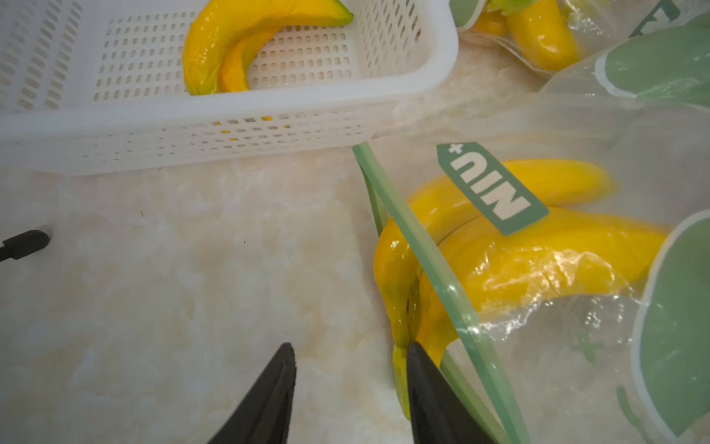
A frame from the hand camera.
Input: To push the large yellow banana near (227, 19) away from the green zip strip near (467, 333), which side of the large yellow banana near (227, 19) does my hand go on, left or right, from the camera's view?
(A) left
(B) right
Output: B
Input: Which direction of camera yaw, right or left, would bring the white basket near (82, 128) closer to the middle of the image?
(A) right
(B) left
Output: B
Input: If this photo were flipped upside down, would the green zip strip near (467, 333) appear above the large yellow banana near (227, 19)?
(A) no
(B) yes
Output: B
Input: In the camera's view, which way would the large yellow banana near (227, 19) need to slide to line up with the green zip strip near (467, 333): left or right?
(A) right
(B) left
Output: A
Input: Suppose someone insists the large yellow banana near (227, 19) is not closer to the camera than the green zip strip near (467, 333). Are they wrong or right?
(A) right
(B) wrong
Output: A
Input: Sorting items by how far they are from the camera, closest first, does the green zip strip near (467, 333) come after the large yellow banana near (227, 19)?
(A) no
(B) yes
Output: A
